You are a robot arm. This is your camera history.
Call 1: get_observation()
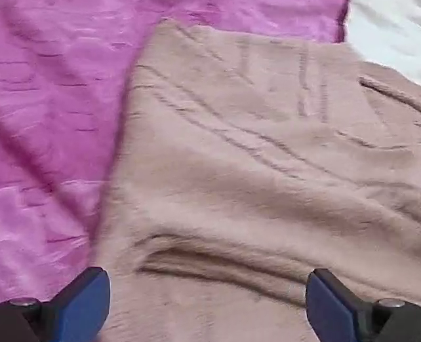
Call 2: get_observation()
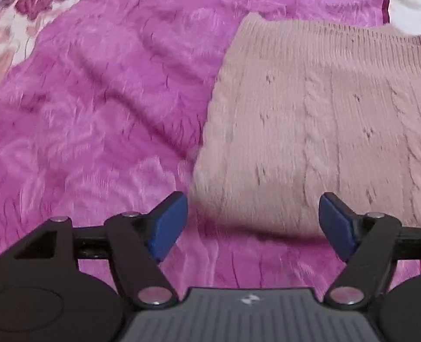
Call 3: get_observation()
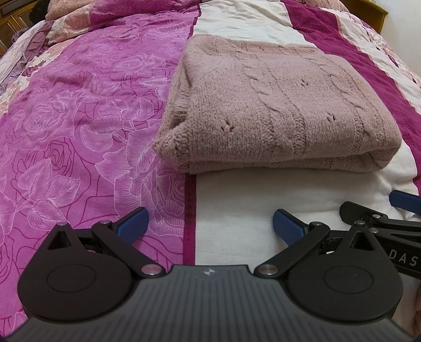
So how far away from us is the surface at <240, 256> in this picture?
4.9 inches
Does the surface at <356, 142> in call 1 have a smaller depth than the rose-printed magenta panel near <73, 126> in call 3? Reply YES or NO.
NO
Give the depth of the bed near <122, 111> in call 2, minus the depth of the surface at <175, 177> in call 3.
4.4 inches
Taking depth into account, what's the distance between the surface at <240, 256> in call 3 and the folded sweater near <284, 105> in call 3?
4.2 inches
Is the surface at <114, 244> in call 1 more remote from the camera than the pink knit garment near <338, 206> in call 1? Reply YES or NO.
NO
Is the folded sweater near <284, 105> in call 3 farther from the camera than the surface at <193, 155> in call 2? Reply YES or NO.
NO
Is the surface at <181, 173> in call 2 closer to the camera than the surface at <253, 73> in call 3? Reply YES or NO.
NO
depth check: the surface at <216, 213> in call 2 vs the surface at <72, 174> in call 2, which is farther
The surface at <72, 174> in call 2
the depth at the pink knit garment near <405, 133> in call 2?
8.4 inches
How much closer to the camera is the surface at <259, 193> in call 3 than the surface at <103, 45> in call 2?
6.6 inches
